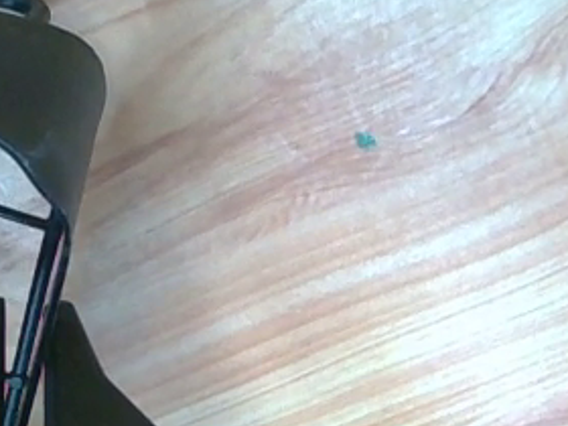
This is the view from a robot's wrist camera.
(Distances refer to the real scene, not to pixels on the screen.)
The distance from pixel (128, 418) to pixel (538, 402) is 0.135 m.
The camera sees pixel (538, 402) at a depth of 0.206 m.
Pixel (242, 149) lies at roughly 0.173 m from the camera.
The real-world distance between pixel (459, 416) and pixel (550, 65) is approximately 0.079 m.
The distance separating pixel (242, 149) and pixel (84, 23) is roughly 0.039 m.
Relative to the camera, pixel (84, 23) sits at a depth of 0.159 m.
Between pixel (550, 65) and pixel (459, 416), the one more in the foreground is pixel (550, 65).
